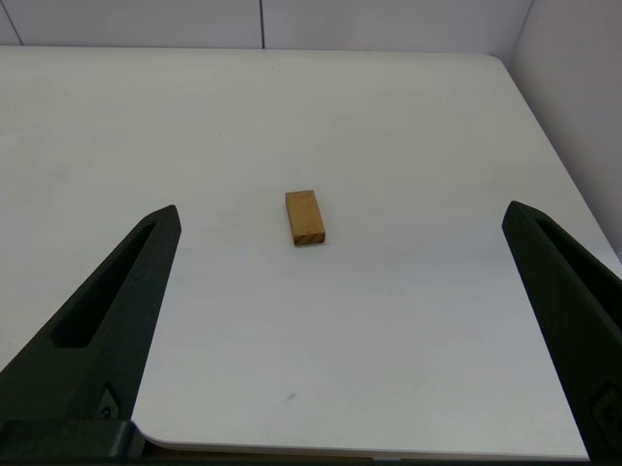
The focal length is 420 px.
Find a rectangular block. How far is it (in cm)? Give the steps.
Location: (302, 203)
Edge pixels: (289, 220), (319, 214)
Size in pixels = sqrt((319 - 289)**2 + (220 - 214)**2) = 31 px
Actual size ~ 3.0 cm
Distance = focal length * actual size / size in pixels = 420 * 3.0 / 31 = 40.6 cm
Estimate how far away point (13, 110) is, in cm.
55.6
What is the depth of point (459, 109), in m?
0.57
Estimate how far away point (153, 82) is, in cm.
61.1
